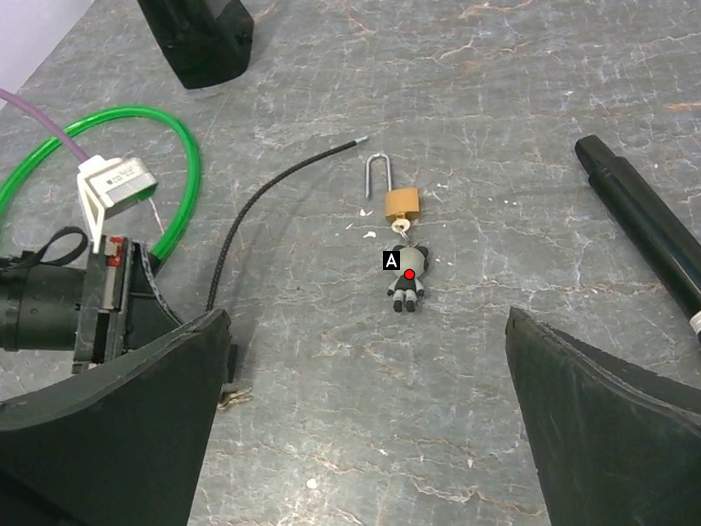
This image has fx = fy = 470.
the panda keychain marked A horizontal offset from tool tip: right: 3.2 centimeters
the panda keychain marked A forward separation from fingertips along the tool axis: 14.9 centimeters
